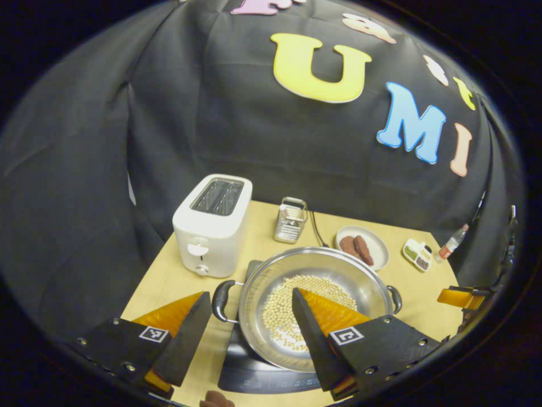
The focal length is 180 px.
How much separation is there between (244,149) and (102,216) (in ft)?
1.969

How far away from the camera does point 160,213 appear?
2.497ft

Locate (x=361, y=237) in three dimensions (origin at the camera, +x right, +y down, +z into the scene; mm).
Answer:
(321, 131, 572)

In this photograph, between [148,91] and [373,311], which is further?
[148,91]

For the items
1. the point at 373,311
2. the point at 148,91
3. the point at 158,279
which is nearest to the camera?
the point at 373,311

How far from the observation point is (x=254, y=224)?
58.7 centimetres

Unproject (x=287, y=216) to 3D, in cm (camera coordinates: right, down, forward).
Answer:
(4.6, 3.9, 48.9)

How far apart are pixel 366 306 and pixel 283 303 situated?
0.179 metres

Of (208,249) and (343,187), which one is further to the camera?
(343,187)

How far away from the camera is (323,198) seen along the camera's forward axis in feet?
2.345

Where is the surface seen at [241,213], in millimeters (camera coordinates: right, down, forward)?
(-57, 23, 349)

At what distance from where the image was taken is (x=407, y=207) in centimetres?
71.6

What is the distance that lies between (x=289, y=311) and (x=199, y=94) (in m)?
0.722

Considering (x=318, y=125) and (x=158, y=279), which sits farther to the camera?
(x=318, y=125)

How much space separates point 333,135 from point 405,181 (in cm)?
43.1

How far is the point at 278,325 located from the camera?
24.5 cm

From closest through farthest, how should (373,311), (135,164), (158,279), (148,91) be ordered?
(373,311)
(158,279)
(148,91)
(135,164)

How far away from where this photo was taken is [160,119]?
0.500 m

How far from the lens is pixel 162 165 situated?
61.1cm

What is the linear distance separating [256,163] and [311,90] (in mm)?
356

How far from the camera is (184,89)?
44.6 cm

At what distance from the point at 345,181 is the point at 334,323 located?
2.178ft

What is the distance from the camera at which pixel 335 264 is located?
0.339 metres
